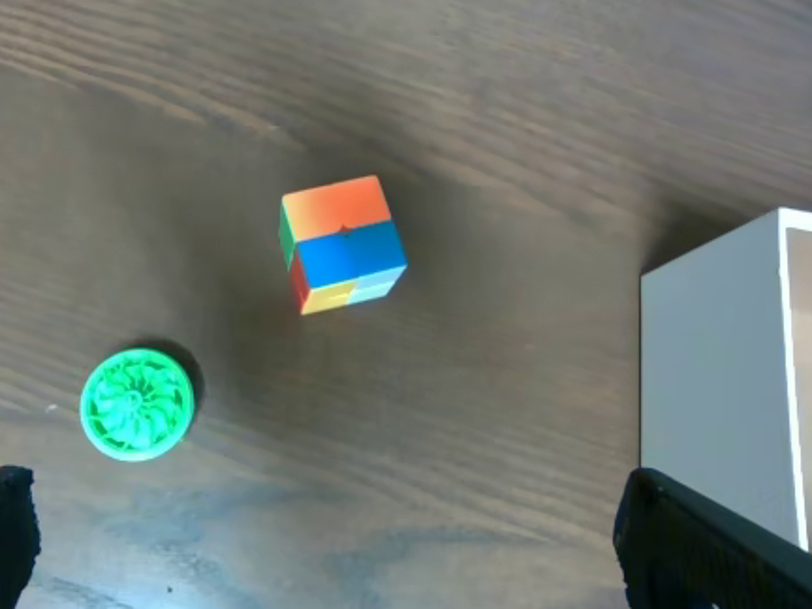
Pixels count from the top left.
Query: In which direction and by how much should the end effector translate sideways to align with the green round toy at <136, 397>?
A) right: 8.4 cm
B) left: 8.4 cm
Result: B)
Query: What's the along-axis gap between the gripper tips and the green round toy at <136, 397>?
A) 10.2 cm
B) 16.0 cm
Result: B)
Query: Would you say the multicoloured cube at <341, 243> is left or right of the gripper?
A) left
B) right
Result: B)
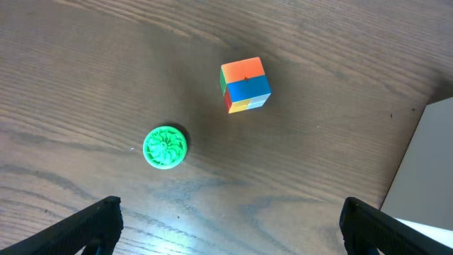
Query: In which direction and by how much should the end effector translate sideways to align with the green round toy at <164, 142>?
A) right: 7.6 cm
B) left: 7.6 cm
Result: B)
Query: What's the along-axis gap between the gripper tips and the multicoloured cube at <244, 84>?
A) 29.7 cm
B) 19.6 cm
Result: B)
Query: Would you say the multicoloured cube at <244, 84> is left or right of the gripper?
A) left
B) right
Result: B)
